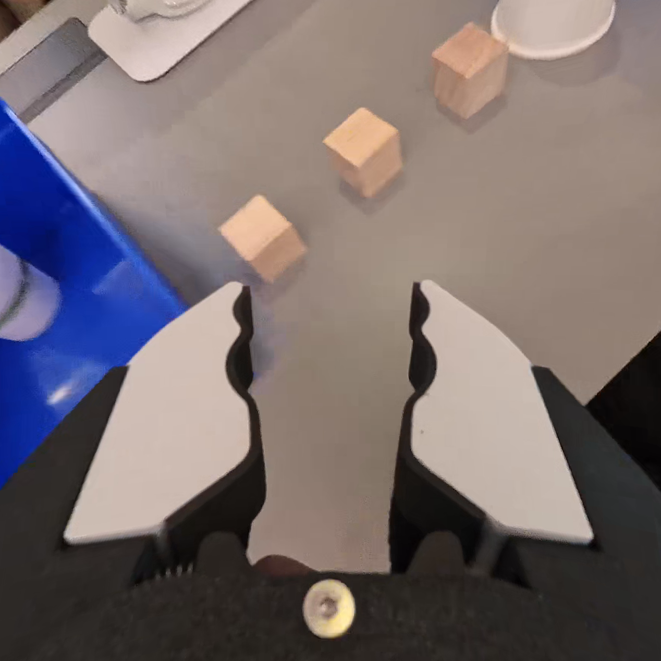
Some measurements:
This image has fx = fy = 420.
[INFO] the point at column 69, row 416 distance from lens: 0.080 m
[INFO] the point at column 533, row 48 vs the point at column 310, row 23 nearer: the point at column 533, row 48
[INFO] deeper object, the point at column 138, row 346 vs the point at column 196, row 510: the point at column 138, row 346
[INFO] depth of the point at column 475, row 278: 0.280 m
